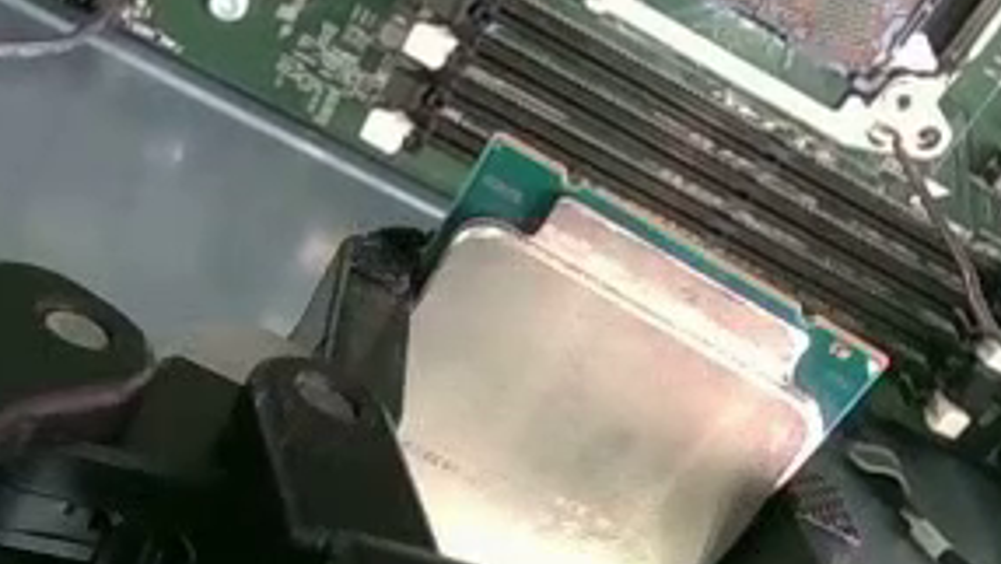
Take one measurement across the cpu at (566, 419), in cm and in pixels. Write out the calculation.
True span: about 4.3 cm
Opposite edges: (408, 326), (746, 525)
Apparent span = sqrt((746 - 408)^2 + (525 - 326)^2) = 392 px
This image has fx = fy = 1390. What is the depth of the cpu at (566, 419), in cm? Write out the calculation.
Distance = focal length * true span / apparent span = 1390 * 4.3 / 392 = 15.2 cm
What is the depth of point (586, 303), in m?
0.143
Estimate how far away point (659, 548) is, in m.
0.153
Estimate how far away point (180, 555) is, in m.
0.111
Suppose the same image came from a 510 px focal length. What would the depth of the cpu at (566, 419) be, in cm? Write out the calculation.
Distance = focal length * true span / apparent span = 510 * 4.3 / 392 = 5.6 cm
